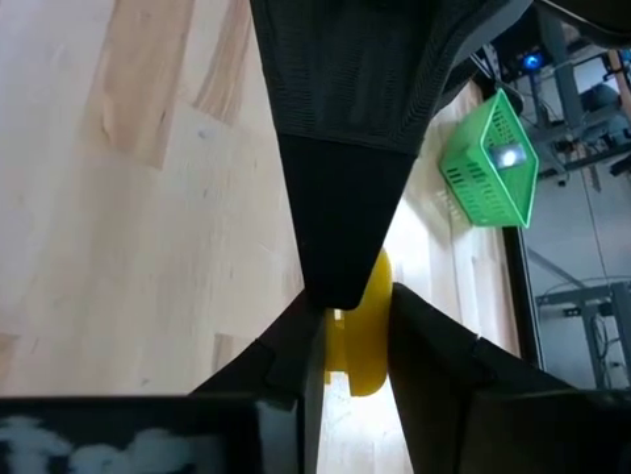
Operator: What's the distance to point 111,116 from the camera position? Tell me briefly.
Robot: 21.5cm.
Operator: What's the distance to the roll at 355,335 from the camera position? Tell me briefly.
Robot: 9.2cm.
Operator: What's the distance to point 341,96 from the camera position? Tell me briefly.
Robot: 7.1cm.
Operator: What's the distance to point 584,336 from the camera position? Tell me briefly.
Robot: 304.2cm.
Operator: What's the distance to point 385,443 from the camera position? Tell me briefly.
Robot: 29.7cm.
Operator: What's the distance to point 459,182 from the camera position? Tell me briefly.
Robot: 45.2cm.
